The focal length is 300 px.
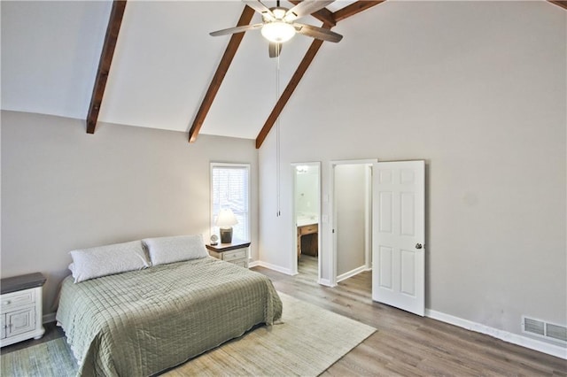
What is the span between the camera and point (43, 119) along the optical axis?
379 centimetres

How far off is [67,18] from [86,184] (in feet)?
6.72

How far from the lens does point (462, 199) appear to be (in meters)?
3.68

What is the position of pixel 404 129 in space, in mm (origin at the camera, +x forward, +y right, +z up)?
(4152, 1664, 811)

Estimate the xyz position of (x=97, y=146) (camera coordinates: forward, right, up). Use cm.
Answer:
(422, -261, 59)

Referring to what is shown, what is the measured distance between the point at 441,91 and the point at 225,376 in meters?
4.00

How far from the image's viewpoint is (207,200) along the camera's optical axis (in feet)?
18.0

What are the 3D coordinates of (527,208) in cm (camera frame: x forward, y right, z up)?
(323, 261, -21)

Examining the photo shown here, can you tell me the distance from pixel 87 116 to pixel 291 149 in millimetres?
3223

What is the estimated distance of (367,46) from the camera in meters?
4.42

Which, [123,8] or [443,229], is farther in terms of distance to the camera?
[443,229]

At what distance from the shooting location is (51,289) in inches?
151

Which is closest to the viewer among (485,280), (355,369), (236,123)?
(355,369)

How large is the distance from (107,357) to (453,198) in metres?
3.96

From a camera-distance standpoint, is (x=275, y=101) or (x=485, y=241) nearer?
(x=485, y=241)

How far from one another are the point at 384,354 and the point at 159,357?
2.19 m

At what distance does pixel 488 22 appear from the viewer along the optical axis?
3.39 metres

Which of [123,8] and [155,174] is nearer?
[123,8]

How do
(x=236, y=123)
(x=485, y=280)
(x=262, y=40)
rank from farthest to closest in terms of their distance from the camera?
(x=236, y=123)
(x=262, y=40)
(x=485, y=280)

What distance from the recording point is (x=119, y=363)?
8.19 feet

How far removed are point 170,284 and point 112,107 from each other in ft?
8.38

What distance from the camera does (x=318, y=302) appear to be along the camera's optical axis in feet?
14.5

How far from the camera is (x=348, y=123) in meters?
4.80
